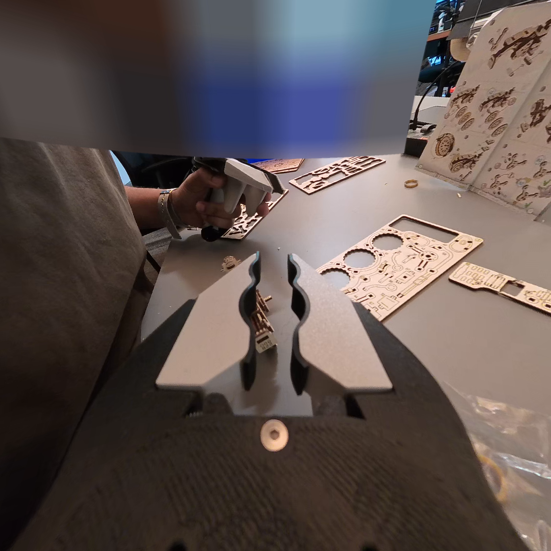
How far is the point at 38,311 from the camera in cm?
15.5

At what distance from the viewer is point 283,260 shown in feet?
0.96

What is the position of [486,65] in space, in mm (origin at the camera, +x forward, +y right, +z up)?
(262, 239, 238)

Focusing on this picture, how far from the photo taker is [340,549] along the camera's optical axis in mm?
37

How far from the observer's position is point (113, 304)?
0.748ft

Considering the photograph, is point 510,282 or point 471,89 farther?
point 471,89

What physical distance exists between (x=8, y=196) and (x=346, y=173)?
0.44 m

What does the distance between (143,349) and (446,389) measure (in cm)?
17.8

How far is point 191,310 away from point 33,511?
0.672 ft

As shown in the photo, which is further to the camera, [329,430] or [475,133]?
[475,133]

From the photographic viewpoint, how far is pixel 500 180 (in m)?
0.27

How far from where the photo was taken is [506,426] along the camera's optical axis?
0.423 ft

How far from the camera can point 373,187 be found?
37.3cm

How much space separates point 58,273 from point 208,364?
17.9cm

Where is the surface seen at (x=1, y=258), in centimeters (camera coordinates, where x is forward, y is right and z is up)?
(14.0, -16.7, 1.0)

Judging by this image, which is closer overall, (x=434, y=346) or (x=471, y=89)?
(x=434, y=346)

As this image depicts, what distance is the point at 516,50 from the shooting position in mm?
238
